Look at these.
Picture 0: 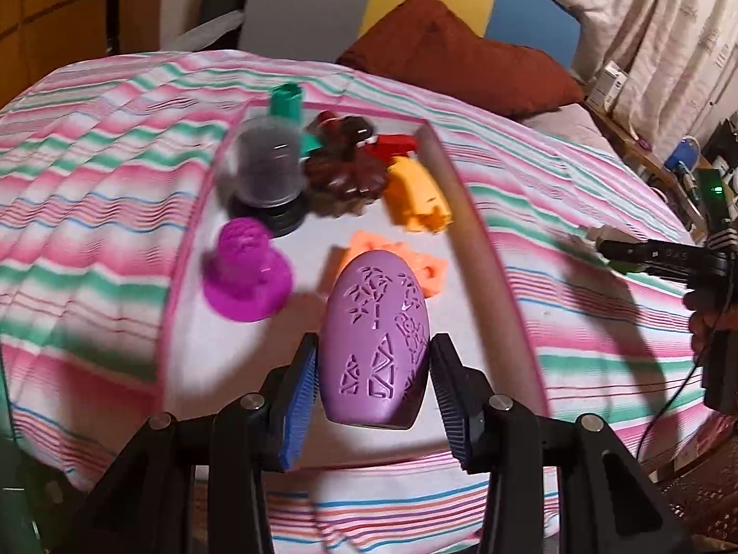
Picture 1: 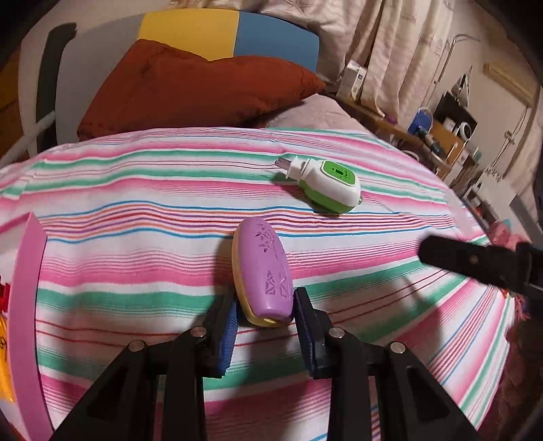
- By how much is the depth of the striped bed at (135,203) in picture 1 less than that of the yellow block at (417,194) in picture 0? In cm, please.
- 8.0 centimetres
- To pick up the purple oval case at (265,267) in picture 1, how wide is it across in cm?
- 3.3 centimetres
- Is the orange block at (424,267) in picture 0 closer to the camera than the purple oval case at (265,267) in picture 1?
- Nope
